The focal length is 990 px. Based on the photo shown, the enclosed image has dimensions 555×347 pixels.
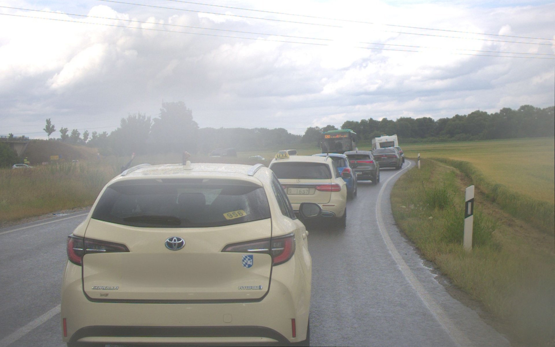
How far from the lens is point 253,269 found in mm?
6216

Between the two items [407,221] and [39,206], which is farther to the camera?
[39,206]

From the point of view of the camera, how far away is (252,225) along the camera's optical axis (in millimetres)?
6367

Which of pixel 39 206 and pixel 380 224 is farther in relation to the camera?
pixel 39 206

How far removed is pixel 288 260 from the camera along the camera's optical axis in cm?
641

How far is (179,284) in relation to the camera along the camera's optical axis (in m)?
6.20

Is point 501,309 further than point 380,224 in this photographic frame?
No

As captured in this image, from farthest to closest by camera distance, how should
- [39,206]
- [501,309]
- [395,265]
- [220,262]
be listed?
[39,206]
[395,265]
[501,309]
[220,262]

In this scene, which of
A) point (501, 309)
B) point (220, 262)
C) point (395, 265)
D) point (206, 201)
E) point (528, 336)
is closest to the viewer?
point (220, 262)

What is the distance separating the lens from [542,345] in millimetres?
7732

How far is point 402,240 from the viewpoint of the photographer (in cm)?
1757

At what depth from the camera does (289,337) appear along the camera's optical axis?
6.27m

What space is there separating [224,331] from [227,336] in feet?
0.12

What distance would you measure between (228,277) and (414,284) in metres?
5.90

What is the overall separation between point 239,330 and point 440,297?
199 inches

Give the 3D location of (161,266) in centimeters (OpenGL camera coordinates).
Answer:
(-72, -60, -622)

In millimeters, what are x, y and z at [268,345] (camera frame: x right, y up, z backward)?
(-46, -1084, -6174)

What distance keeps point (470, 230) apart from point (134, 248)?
9.96 metres

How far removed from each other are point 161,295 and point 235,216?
1116 millimetres

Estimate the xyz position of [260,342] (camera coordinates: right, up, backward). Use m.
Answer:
(-0.09, -1.07, -6.17)

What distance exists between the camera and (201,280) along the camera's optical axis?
619cm

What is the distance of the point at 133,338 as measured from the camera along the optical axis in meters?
6.31

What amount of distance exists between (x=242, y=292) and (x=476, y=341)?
110 inches
